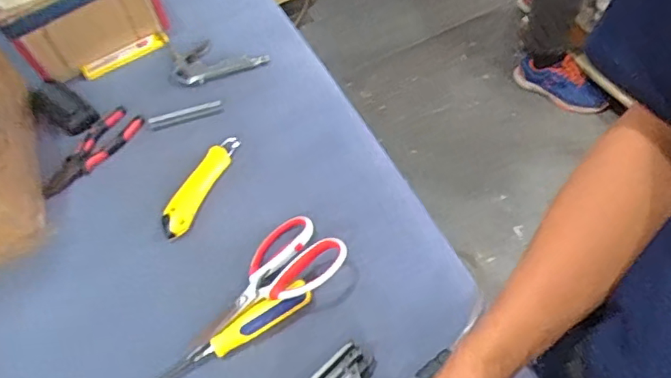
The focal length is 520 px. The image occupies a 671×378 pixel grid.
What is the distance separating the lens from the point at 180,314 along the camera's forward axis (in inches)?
23.52

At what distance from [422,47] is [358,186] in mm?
1336

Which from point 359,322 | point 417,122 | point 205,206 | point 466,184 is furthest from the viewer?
point 417,122

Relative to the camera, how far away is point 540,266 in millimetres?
358

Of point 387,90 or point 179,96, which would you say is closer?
point 179,96

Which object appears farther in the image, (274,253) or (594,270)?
(274,253)

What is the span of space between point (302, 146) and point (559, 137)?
3.703 feet

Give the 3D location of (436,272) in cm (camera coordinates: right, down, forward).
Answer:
(11.4, 9.3, 58.4)

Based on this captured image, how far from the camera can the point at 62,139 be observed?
0.728 meters

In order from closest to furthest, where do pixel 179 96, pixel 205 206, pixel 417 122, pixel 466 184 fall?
pixel 205 206 < pixel 179 96 < pixel 466 184 < pixel 417 122

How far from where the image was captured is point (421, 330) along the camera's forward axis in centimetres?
54.5

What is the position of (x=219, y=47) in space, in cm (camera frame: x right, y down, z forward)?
(-17.6, -21.3, 78.6)

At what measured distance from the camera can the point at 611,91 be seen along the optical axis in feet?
5.041

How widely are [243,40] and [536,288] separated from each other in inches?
22.74

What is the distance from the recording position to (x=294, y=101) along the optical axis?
745 mm

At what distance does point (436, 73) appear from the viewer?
175.6 cm

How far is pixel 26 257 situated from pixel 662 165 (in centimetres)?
64.0

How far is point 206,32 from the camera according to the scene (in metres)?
0.794

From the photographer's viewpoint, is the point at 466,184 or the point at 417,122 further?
the point at 417,122

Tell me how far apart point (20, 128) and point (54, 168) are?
0.066 m

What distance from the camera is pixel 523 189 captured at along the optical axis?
4.862 ft

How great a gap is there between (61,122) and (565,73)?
134.9cm

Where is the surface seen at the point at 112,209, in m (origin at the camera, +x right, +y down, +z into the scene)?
(-0.279, 0.026, 0.650)
